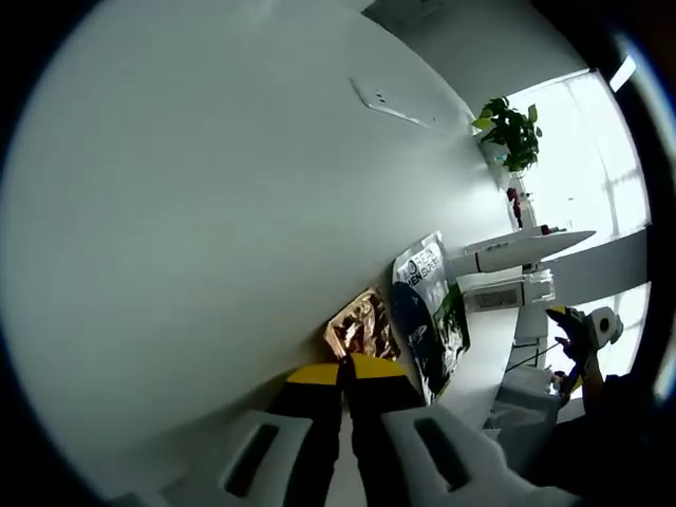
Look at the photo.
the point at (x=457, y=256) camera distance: 262 millimeters.
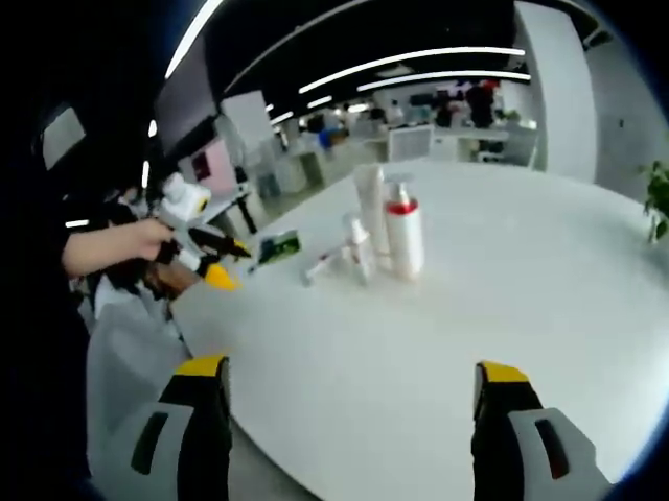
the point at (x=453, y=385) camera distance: 197 millimeters.
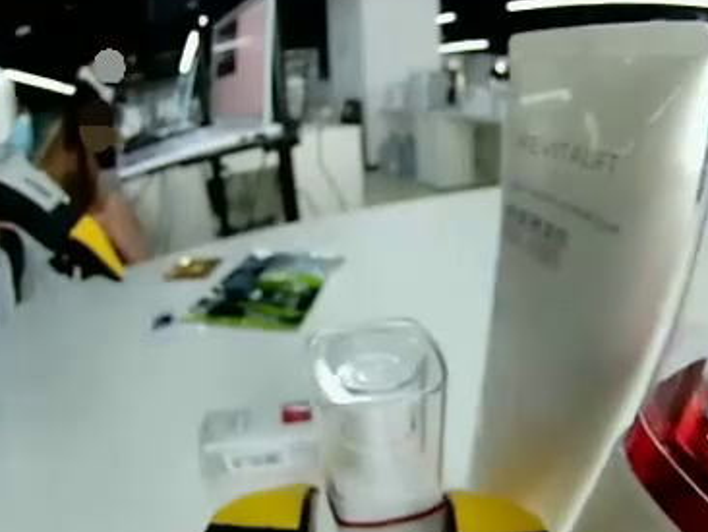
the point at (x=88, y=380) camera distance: 270 millimeters.
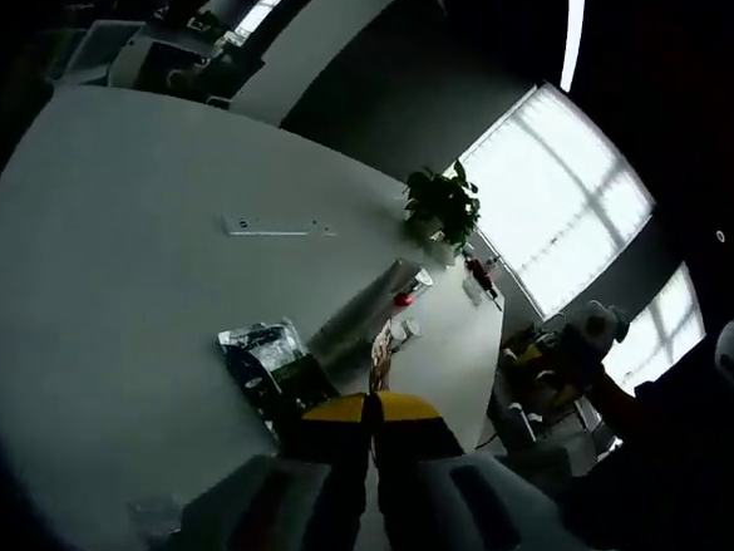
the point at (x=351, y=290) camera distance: 516 millimeters.
